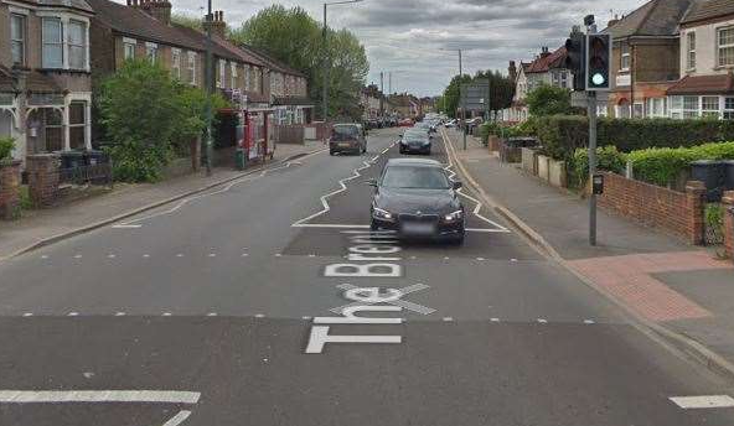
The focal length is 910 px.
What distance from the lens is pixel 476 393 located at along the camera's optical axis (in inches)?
286

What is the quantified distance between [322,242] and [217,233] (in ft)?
7.90

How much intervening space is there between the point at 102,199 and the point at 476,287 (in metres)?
14.1

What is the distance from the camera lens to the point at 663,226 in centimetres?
1690

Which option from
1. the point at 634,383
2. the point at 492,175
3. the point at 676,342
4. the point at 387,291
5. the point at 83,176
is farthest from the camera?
the point at 492,175

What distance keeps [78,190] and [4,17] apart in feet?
26.5

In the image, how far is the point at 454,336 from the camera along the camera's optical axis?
931 cm

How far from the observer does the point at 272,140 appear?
4399 cm

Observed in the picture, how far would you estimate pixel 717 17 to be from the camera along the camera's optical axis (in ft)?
119

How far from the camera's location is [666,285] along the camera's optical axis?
1209 centimetres

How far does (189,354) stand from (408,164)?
10547mm

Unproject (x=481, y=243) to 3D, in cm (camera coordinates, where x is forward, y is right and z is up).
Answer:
(1660, 210, -56)

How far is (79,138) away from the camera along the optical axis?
109 ft

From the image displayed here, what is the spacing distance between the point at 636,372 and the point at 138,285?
678cm

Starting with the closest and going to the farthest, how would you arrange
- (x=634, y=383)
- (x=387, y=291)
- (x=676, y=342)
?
(x=634, y=383)
(x=676, y=342)
(x=387, y=291)

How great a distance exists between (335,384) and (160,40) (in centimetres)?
3607

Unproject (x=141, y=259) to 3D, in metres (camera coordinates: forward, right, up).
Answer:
(14.36, -3.57, -0.74)

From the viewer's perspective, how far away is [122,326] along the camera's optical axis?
9.60m

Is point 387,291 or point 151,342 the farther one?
point 387,291

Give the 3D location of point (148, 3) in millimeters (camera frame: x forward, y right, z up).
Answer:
(51778, -12515, 12018)

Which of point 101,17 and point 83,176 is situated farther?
point 101,17

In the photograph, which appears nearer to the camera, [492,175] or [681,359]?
[681,359]

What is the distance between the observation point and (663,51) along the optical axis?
4503cm
